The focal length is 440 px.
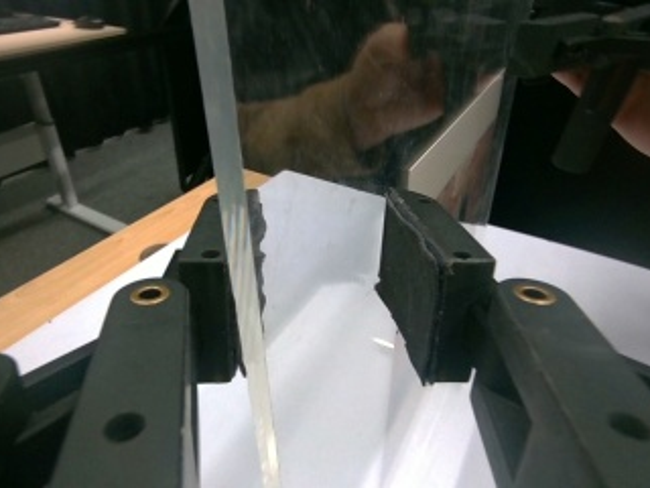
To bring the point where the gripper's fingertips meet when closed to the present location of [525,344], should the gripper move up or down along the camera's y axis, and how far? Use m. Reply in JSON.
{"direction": "down", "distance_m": 0.019}

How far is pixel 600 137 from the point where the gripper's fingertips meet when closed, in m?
0.27

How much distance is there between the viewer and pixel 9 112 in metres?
1.59

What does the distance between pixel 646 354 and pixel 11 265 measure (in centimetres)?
180.8

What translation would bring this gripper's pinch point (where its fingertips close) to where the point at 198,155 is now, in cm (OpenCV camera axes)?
(-46.5, -32.1, 148.5)

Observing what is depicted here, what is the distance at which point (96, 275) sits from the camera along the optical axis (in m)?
0.48

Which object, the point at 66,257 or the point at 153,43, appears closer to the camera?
the point at 153,43

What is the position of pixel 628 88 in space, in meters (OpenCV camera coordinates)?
(0.172, -0.089, 0.264)

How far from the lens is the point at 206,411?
12.90 inches

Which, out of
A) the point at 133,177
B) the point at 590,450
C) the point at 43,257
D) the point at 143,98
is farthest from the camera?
the point at 143,98

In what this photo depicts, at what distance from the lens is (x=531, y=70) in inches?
8.94

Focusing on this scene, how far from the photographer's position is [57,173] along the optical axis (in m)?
1.71

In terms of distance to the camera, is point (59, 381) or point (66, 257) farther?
point (66, 257)

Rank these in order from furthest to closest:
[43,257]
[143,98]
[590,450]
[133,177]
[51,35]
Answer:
[143,98] > [133,177] > [43,257] > [51,35] > [590,450]

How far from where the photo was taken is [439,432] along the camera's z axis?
0.33m

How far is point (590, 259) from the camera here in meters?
0.52

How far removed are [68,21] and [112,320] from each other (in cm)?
174.6

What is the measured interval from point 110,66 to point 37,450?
2.66 meters

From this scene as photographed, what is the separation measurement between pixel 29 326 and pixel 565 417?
19.13 inches

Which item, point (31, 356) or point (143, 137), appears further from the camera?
point (143, 137)

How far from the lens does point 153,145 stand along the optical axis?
248.0 centimetres

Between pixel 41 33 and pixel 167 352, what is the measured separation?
1.56m

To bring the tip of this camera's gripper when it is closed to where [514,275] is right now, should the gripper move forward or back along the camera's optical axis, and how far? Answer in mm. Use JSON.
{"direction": "forward", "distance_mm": 381}

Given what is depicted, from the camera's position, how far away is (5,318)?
0.42m

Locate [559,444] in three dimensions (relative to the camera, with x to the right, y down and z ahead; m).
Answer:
(0.027, 0.023, 0.053)

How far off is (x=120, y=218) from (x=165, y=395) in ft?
6.33

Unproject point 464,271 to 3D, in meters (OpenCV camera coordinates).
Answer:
(0.024, 0.005, 0.078)
